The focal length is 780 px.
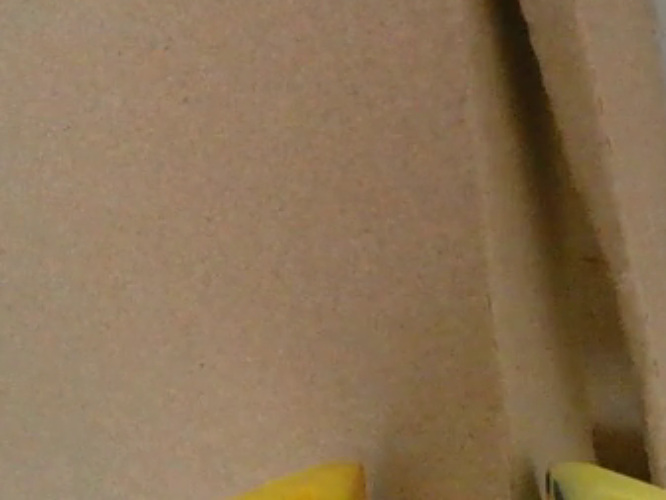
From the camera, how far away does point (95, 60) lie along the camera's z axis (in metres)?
0.114

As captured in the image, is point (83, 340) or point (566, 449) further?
point (83, 340)

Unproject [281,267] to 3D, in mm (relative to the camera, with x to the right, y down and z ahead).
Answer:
(-6, 2, 104)

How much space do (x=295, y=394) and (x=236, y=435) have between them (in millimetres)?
15

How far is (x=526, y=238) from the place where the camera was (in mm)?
92

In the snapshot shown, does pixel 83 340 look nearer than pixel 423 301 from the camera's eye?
No

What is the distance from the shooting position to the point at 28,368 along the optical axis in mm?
150

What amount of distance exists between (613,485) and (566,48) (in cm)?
5.0

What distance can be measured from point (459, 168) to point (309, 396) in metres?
0.039

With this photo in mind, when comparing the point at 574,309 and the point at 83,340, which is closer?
the point at 574,309

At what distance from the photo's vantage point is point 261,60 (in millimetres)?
96

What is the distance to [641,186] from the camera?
10.5 centimetres

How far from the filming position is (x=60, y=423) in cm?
14.8

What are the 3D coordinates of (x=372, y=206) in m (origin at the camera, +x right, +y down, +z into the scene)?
(0.005, -0.005, 0.092)

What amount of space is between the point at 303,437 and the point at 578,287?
1.68 inches

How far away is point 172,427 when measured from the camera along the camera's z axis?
127mm

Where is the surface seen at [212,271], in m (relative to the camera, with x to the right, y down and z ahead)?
(-0.017, 0.003, 0.113)

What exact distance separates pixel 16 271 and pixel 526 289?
0.093m

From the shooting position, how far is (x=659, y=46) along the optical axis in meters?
0.114

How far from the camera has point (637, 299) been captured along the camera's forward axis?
0.101 m
